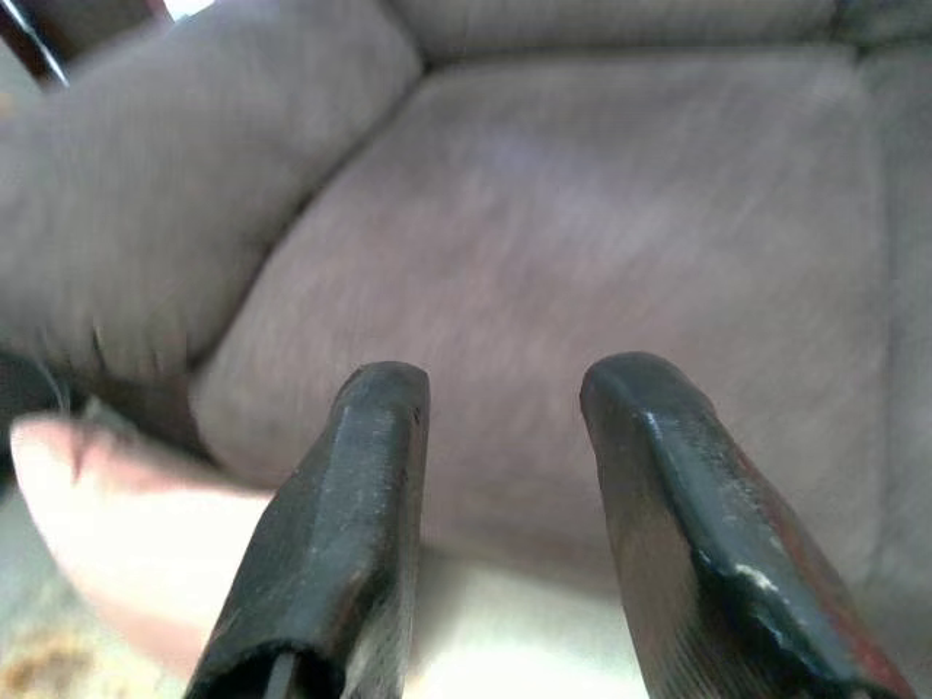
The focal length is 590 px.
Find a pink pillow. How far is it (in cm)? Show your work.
Position in the image: (131, 510)
Endpoints: (82, 594), (151, 442)
Size in pixels = sqrt((151 - 82)^2 + (594 - 442)^2) = 167 px
Real size ≈ 16.1 cm
Depth = focal length * real size / size in pixels = 590 * 16.1 / 167 = 56.9 cm
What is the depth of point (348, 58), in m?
0.634
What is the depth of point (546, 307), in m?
0.411
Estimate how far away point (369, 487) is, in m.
0.062
